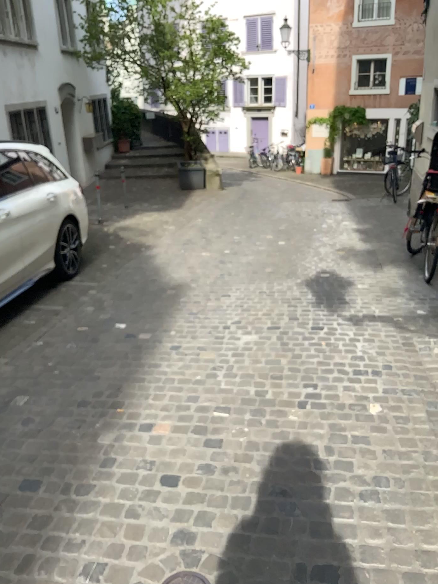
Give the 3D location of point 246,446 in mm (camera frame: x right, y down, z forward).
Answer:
(136, 763, 2532)

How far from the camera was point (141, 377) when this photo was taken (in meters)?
3.29

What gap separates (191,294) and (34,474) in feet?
8.93

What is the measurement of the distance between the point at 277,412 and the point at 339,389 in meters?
0.46

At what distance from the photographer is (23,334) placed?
4086 mm

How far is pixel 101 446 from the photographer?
8.44ft

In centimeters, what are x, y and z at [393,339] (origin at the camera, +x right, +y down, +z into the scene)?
(126, 34, 368)

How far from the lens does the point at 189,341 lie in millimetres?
3818

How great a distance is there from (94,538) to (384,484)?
1232mm

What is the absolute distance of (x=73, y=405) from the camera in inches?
117

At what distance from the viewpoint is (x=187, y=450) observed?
252cm

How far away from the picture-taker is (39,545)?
1.98 meters

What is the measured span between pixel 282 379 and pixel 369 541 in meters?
1.33

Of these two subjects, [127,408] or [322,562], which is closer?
[322,562]

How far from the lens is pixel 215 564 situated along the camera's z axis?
73.2 inches

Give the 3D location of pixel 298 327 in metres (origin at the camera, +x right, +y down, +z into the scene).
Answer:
(0.62, 0.27, 3.96)

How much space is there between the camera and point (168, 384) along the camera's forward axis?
3.19 m

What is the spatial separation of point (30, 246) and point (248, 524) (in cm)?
334

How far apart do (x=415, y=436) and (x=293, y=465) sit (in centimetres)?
65
